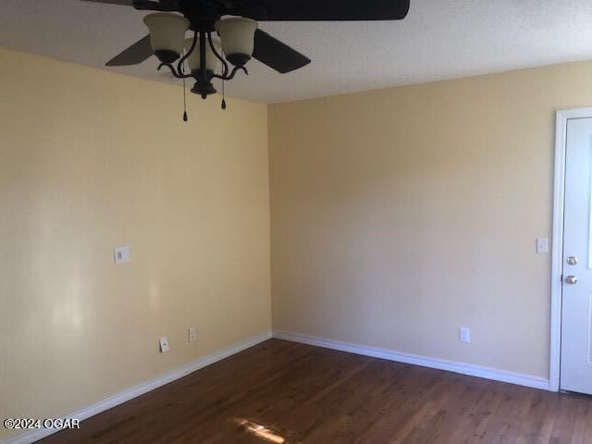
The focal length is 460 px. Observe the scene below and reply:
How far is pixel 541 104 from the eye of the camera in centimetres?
329

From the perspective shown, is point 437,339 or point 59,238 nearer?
point 59,238

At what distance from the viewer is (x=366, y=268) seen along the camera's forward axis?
4.14 m

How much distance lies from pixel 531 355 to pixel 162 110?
11.1 feet

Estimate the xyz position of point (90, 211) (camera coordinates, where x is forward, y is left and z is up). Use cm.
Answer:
(310, 140, 7)

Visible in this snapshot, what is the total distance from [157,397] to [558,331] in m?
2.99

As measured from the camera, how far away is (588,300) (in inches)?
126

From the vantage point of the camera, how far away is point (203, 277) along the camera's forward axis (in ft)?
13.1

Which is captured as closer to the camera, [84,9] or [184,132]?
[84,9]

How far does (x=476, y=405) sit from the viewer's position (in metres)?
3.18

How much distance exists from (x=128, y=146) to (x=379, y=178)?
2.09 m

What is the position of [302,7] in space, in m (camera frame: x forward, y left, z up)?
(1.49, -0.02, 0.70)

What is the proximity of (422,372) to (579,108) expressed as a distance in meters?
2.32

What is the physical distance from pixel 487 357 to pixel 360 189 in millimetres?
1742

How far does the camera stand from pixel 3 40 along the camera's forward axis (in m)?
2.51

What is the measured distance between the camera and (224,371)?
3895mm

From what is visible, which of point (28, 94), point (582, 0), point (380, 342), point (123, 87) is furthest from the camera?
point (380, 342)

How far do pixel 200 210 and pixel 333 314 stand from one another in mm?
1606

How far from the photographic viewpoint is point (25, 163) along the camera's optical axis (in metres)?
2.75

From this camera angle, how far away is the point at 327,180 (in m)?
4.32

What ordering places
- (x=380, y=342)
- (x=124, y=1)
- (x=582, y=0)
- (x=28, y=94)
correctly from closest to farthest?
1. (x=124, y=1)
2. (x=582, y=0)
3. (x=28, y=94)
4. (x=380, y=342)

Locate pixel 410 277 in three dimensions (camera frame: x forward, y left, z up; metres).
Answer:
(3.92, -0.98, -0.48)
